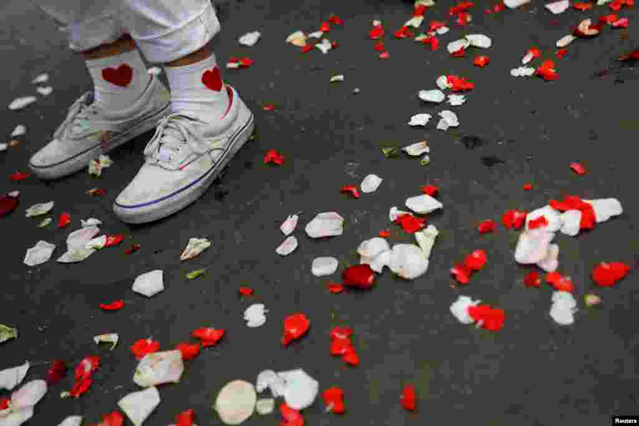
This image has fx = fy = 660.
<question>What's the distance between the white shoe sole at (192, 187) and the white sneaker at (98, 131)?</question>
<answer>Approx. 10.2 inches</answer>
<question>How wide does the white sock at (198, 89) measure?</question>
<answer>Approx. 3.6 inches</answer>
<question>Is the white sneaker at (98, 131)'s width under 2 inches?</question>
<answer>Nope</answer>
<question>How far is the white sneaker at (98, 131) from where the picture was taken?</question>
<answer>Approx. 44.3 inches</answer>
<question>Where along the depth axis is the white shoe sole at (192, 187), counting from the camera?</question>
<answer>Approx. 38.6 inches</answer>
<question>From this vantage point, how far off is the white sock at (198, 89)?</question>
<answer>Approx. 39.3 inches</answer>
